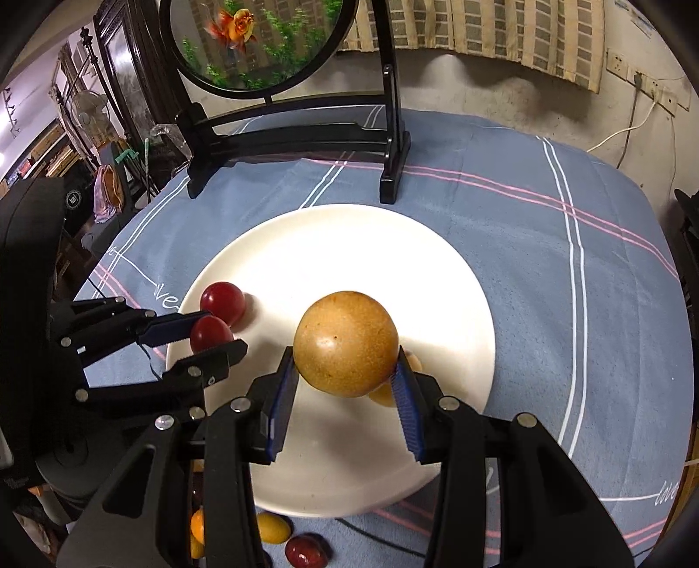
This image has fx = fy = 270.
I'm wondering whether the tan round fruit at column 345, row 340 is less wide than 9.4 cm. True or false? -> True
which one is more distant the white plate or the tan round fruit at column 345, row 340
Answer in a sentence. -> It would be the white plate.
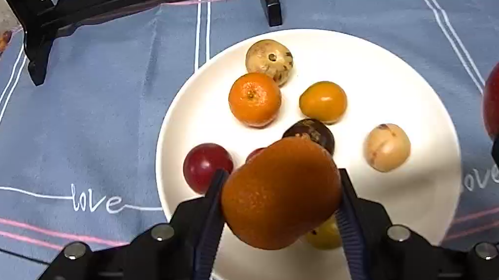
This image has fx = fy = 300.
I'm wondering whether the orange fruit at column 255, row 98 is less wide than 10 cm. True or false? -> True
